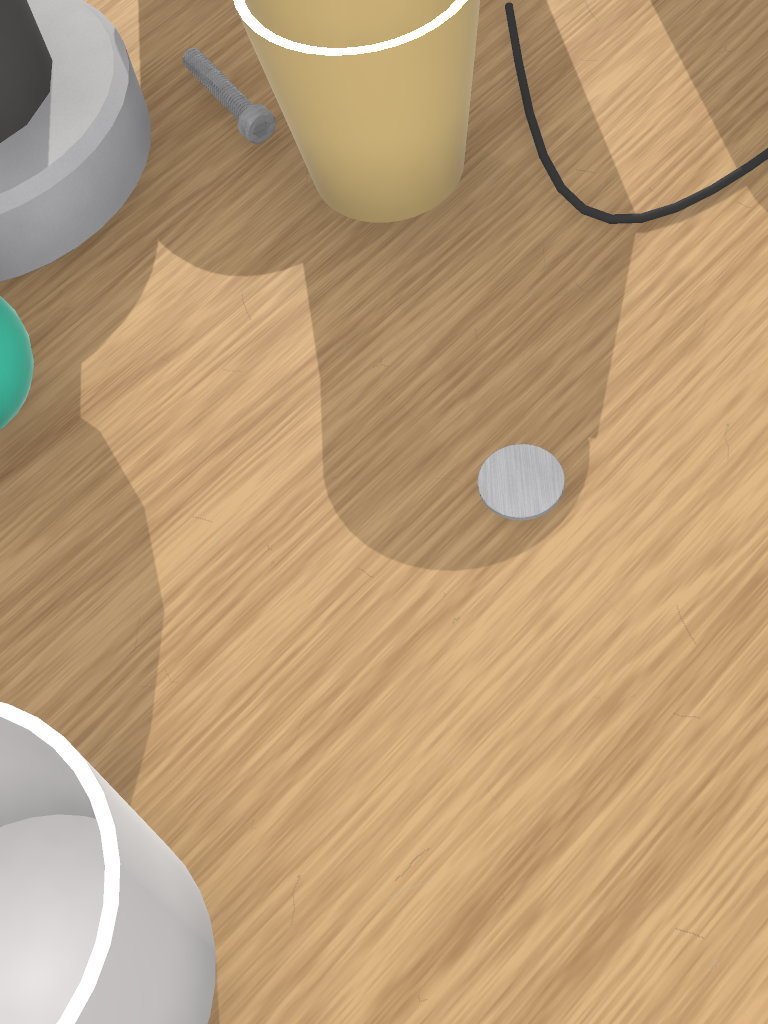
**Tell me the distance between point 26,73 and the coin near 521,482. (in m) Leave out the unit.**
0.208

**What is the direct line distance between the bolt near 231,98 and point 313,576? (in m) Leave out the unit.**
0.190

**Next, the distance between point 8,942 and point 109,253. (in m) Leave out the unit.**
0.226

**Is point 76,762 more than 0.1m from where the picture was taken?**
Yes

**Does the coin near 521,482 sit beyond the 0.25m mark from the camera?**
Yes

